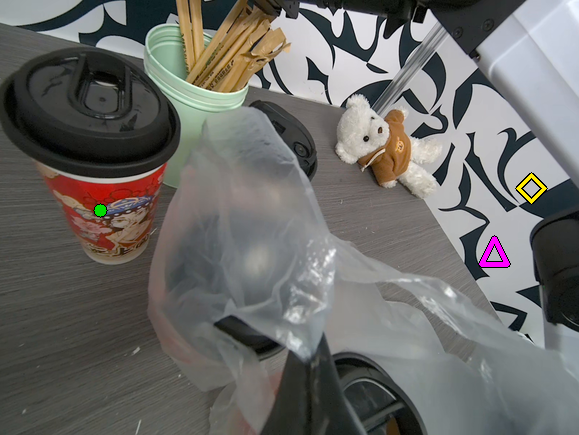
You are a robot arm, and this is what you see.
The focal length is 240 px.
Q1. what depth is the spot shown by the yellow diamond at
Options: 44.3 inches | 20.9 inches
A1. 20.9 inches

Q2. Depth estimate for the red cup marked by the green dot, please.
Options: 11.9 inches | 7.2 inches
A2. 7.2 inches

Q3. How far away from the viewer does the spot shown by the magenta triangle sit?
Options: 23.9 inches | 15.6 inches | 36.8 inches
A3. 23.9 inches

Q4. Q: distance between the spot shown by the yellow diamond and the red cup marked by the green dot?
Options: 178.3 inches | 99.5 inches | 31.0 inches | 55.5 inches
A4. 31.0 inches

